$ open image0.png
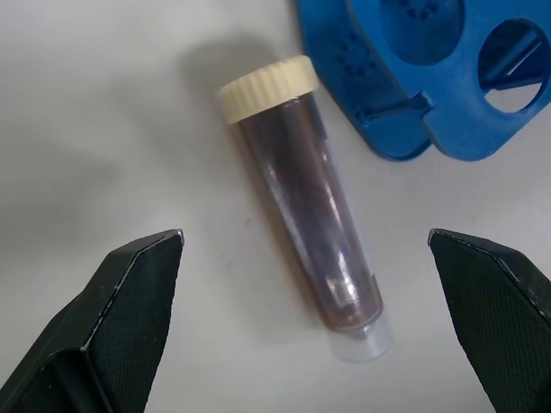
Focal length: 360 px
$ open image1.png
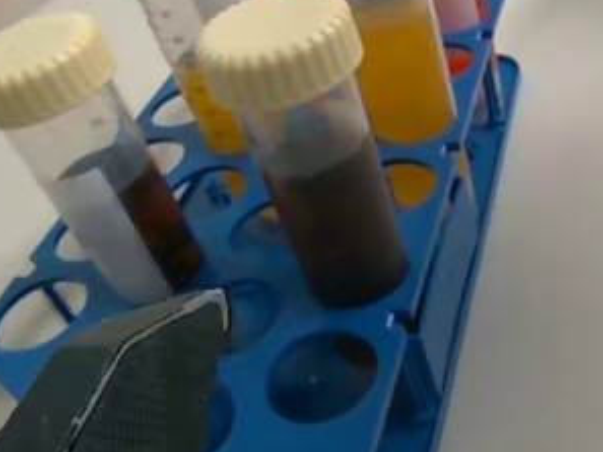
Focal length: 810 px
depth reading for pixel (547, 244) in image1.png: 26 cm
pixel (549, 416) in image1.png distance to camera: 21 cm
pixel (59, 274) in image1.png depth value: 25 cm
